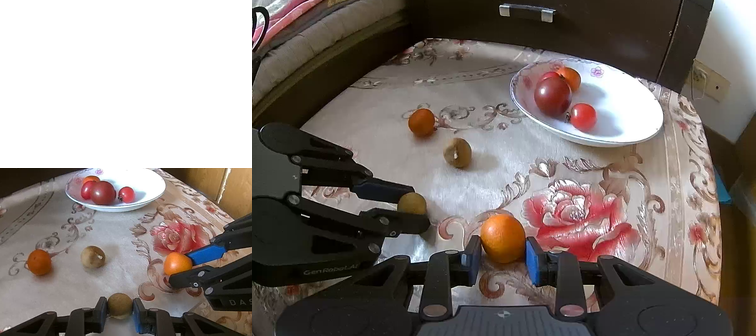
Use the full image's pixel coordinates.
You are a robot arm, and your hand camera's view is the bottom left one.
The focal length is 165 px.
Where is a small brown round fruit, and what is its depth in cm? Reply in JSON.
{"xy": [120, 305], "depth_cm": 14.2}
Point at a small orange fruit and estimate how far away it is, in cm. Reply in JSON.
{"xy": [39, 262], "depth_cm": 17.7}
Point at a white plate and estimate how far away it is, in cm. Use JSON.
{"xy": [149, 182], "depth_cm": 30.1}
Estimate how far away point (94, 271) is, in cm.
19.6
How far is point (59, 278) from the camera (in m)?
0.188
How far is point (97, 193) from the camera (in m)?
0.241
